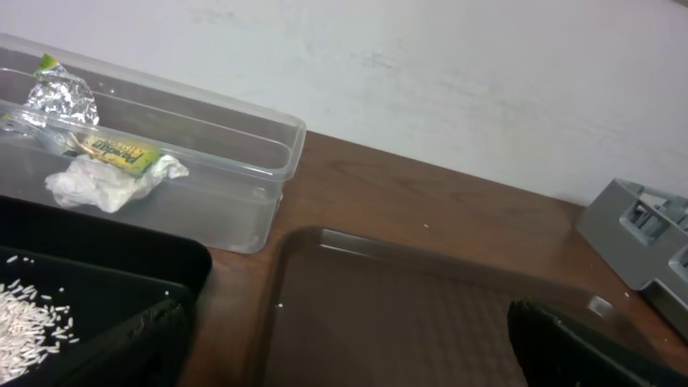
Question: Figure out whether point column 396, row 270 or point column 119, row 330 is nearer the camera.
Answer: point column 119, row 330

Question: Figure out whether point column 194, row 154 or point column 439, row 184 is nearer the camera.
Answer: point column 194, row 154

Question: How far from the camera would you say point column 355, row 345 is? Give it in inches.
Answer: 11.0 inches

Question: How much distance separates the camera from point column 599, row 57? Give it in inches.
Answer: 22.0 inches

Question: depth from camera for point column 224, row 56
Give it in inches.
Answer: 21.7 inches

Question: Q: distance between point column 599, row 57 and point column 355, row 345? Give it in inches.
Answer: 23.6 inches

Question: Point column 439, row 184 and point column 119, row 330: distance? Give it in inches.
Answer: 21.8 inches

